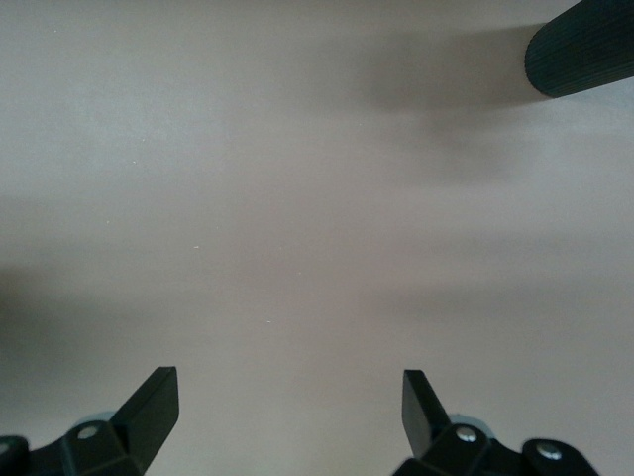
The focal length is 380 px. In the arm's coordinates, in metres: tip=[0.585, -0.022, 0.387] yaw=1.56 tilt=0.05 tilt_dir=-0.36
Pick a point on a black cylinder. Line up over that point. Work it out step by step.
Black cylinder: pixel (580, 52)
Going straight down, the gripper lands at: (313, 236)
Error right in the picture ≈ 0.278 m
Error up in the picture ≈ 0.207 m
Picture right, in the arm's axes = (cos(yaw), sin(yaw)) = (cos(1.56), sin(1.56)) = (0.011, 1.000)
Picture up, in the arm's axes = (-sin(yaw), cos(yaw)) = (-1.000, 0.011)
Move = error right × picture right + error up × picture up = 0.278 × (0.011, 1.000) + 0.207 × (-1.000, 0.011) = (-0.204, 0.280) m
Goal = tip + move = (0.585, -0.022) + (-0.204, 0.280) = (0.381, 0.258) m
Length of the move = √((-0.204)² + 0.280²) = 0.346 m
Lined up before moving (within 0.02 m)? 0.346 ≥ 0.02, so no
